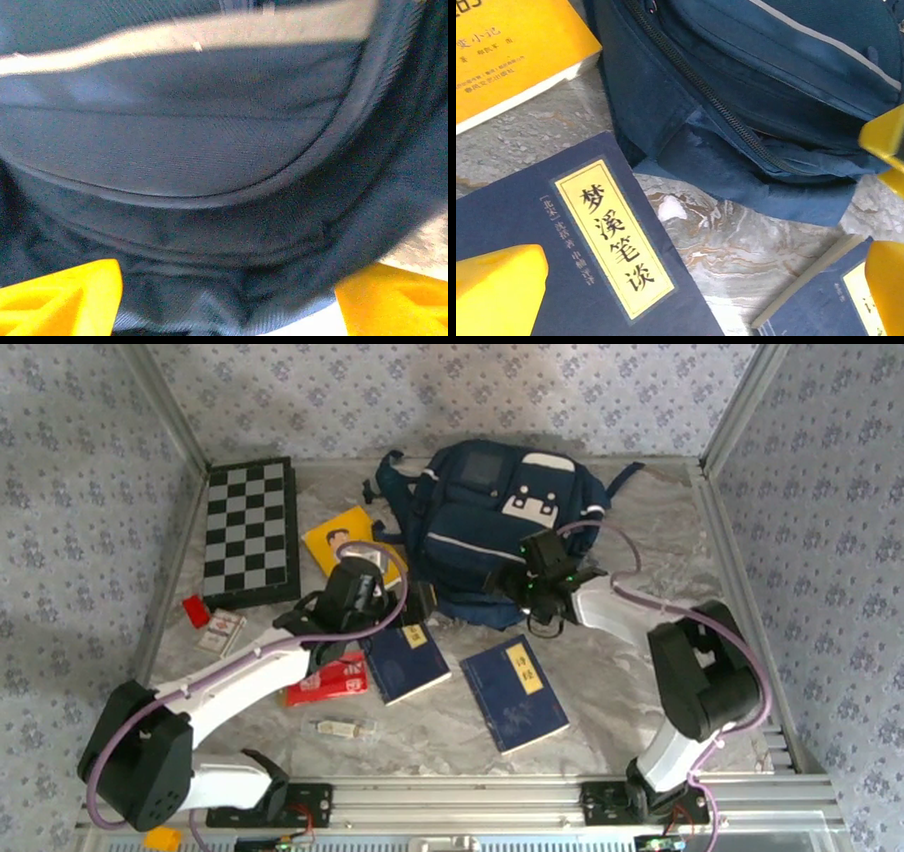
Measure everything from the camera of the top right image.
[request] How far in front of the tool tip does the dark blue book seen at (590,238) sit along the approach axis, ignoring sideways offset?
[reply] around 6.9 centimetres
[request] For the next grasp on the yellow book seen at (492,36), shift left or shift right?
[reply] left
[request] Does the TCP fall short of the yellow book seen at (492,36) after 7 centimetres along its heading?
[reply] yes
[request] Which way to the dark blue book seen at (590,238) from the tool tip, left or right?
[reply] left
